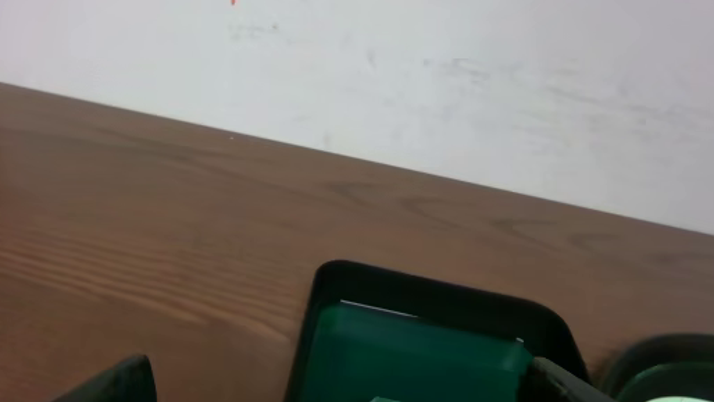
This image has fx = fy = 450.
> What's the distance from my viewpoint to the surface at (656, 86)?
around 54.0 cm
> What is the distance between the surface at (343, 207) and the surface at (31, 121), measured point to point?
around 39.3 cm
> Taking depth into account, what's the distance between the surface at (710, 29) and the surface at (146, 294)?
around 62.6 cm
